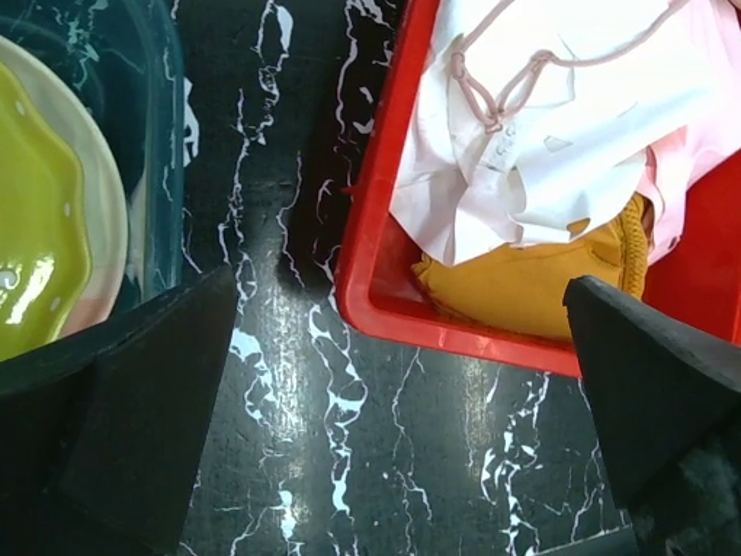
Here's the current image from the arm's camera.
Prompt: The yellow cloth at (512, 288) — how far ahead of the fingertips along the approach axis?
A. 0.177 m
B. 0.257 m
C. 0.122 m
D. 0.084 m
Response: C. 0.122 m

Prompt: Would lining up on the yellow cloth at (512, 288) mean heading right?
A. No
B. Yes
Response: B. Yes

